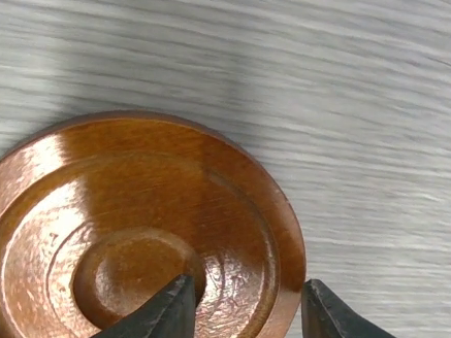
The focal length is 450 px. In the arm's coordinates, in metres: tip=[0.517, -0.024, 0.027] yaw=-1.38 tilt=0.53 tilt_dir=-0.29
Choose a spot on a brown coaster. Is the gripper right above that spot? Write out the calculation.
Brown coaster: pixel (128, 201)
Spot straight below the gripper: (246, 286)
Gap right in the image ~ -0.034 m
Gap up in the image ~ 0.033 m
Image right, in the arm's axes = (cos(yaw), sin(yaw)) = (cos(-1.38), sin(-1.38)) = (0.190, -0.982)
Image up, in the arm's axes = (-sin(yaw), cos(yaw)) = (0.982, 0.190)
Move = gap right * image right + gap up * image up = -0.034 * (0.190, -0.982) + 0.033 * (0.982, 0.190) = (0.026, 0.040) m
New position = tip + move = (0.517, -0.024) + (0.026, 0.040) = (0.543, 0.016) m
Length of the move = sqrt(0.026**2 + 0.040**2) = 0.048 m
Lined up (within 0.02 m)? 0.048 >= 0.02, so no
